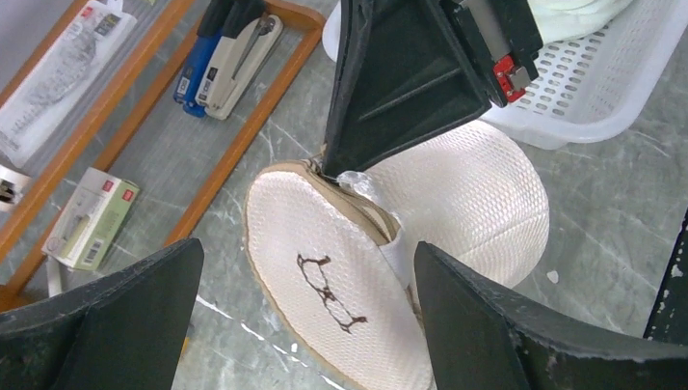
The z-distance from the camera to the spot at (135, 27) is 387 mm.
Relative to the camera, the spot at (42, 162) sits at a depth of 358 mm.
The Euclidean distance from the spot at (324, 388) to the spot at (647, 236) measures 309 mm.
From where the picture was taken, the spot at (422, 70) is about 179 mm away.
The spot at (307, 198) has a depth from the camera of 198 mm.
The spot at (324, 388) lies at roughly 380 mm from the camera.
In camera coordinates, the spot at (436, 331) has a depth of 121 mm.
In this image, the depth of the spot at (647, 236) is roughly 357 mm.
